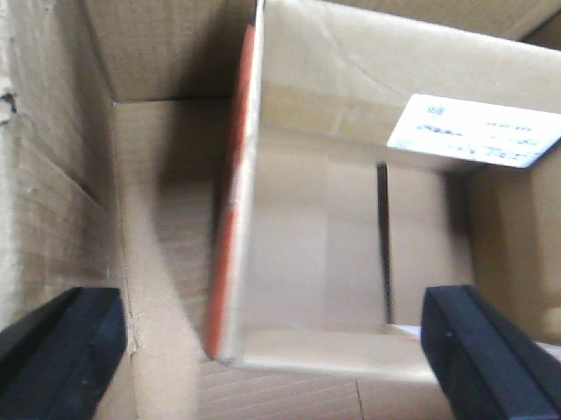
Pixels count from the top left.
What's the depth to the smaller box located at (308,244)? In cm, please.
Around 30.0 centimetres.

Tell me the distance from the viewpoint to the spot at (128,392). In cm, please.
The spot at (128,392) sits about 24.5 centimetres away.

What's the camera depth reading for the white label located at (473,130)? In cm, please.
It's about 26.4 centimetres away.

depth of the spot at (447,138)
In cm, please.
I'd say 27.5 centimetres.

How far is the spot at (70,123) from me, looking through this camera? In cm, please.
Depth: 17.0 centimetres.

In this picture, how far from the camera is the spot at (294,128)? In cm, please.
It's about 29.3 centimetres away.

